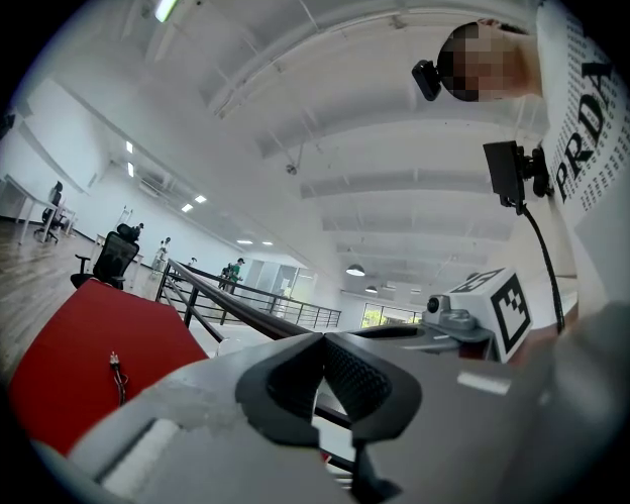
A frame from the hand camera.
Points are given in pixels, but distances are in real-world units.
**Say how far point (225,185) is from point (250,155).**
About 81.7 centimetres.

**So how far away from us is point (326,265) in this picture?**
About 534.6 centimetres.

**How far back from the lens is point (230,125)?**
About 202.8 centimetres.

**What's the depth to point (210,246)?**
About 538.0 centimetres.

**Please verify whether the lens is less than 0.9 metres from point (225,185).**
No.

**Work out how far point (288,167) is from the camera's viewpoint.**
About 203.0 centimetres.

